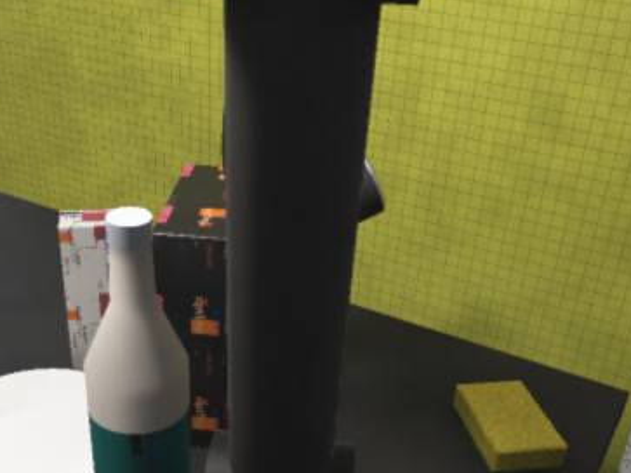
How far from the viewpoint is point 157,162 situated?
1341mm

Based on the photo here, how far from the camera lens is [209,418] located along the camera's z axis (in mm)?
782

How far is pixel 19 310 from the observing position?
100.7 cm

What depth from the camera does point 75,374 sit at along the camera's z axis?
0.859m

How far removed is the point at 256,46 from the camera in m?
0.369

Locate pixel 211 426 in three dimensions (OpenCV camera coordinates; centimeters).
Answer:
(-9.9, 18.1, 78.7)

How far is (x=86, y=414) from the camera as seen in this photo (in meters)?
0.825

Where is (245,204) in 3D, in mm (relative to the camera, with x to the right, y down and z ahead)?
(-34, -15, 416)

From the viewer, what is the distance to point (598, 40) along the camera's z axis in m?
0.978

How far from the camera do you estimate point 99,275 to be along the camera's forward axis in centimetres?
85.4

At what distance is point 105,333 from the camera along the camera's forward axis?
0.572m
